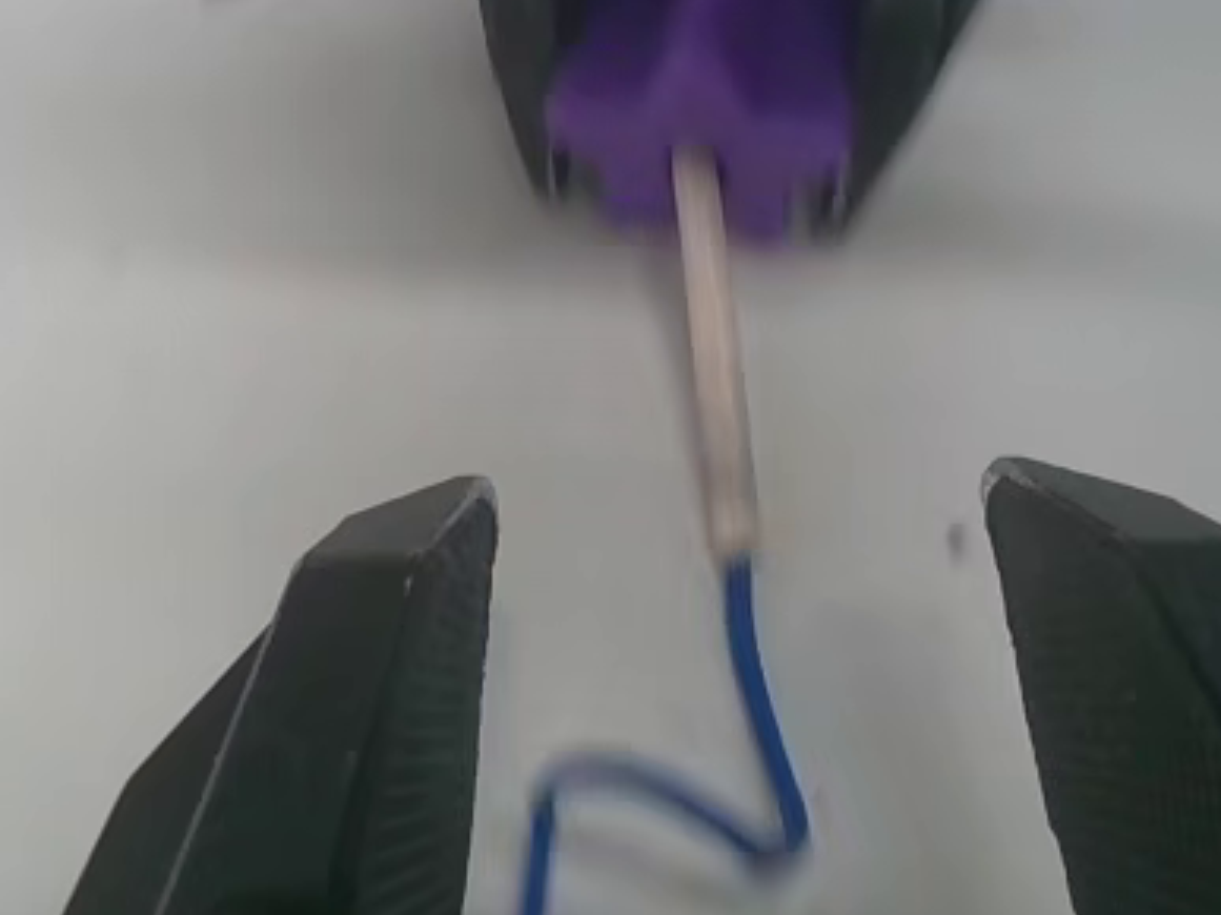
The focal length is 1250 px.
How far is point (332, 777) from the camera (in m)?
0.061
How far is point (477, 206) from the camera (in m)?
0.155
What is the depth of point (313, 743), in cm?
6.3
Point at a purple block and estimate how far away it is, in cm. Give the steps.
Pixel: (717, 36)
Edges: (580, 38), (850, 69)
Apparent span = sqrt((850 - 580)^2 + (69 - 38)^2) = 272 px
Physical span: about 3.0 cm
Distance from the camera = focal length * physical span / apparent span = 1250 * 3.0 / 272 = 13.8 cm
